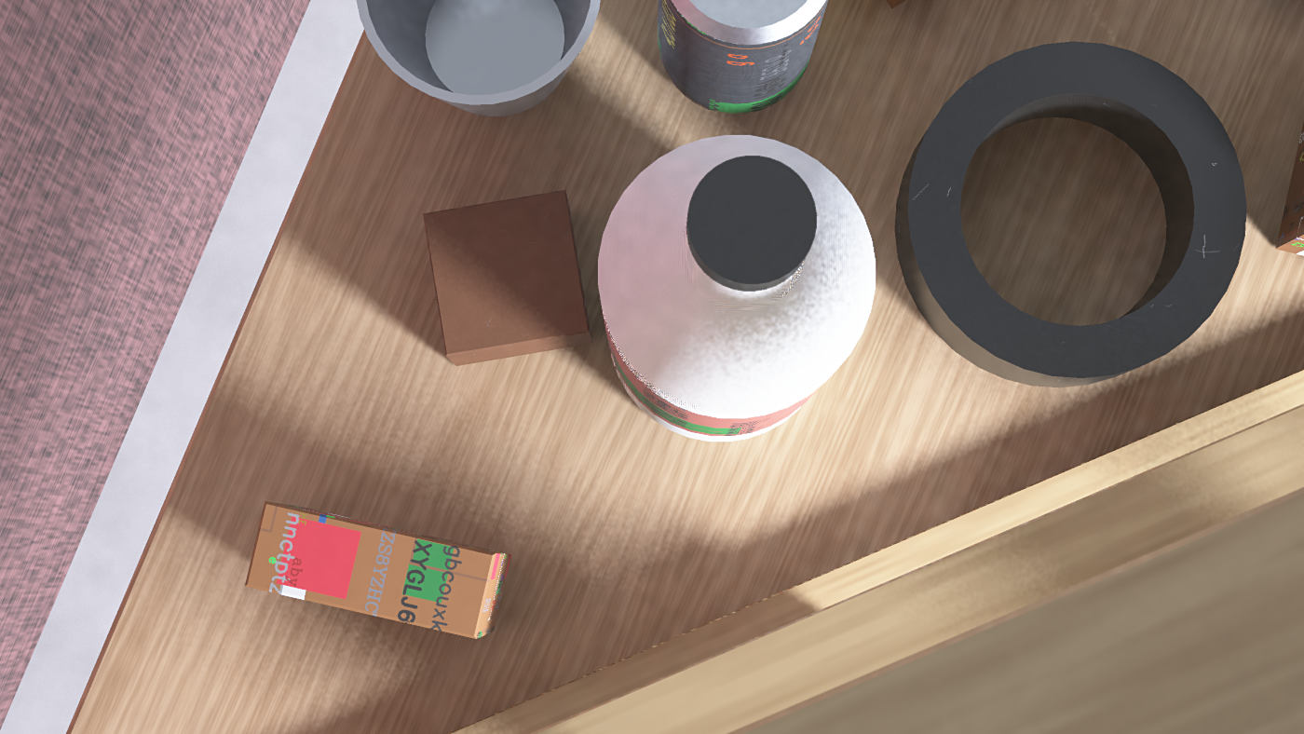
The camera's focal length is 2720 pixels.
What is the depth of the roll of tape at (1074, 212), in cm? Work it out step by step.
Real size ≈ 11.5 cm
Opposite edges: (974, 363), (1169, 70)
Size in pixels = √((1169 - 974)² + (363 - 70)²) = 352 px
Distance = focal length × real size / size in pixels = 2720 × 11.5 / 352 = 88.9 cm
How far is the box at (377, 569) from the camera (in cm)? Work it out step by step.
Real size ≈ 2.7 cm
Opposite edges: (368, 614), (387, 527)
Size in pixels = √((387 - 368)² + (614 - 527)²) = 89 px
Distance = focal length × real size / size in pixels = 2720 × 2.7 / 89 = 82.5 cm
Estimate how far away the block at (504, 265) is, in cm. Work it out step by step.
Real size ≈ 5.1 cm
Opposite edges: (494, 202), (520, 355)
Size in pixels = √((520 - 494)² + (355 - 202)²) = 155 px
Distance = focal length × real size / size in pixels = 2720 × 5.1 / 155 = 89.5 cm
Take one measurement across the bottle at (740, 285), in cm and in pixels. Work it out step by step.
Real size ≈ 7.5 cm
Opposite edges: (602, 309), (874, 263)
Size in pixels = √((874 - 602)² + (309 - 263)²) = 276 px
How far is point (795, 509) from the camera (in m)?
0.923
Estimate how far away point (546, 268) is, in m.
0.882
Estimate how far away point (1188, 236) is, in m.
0.886
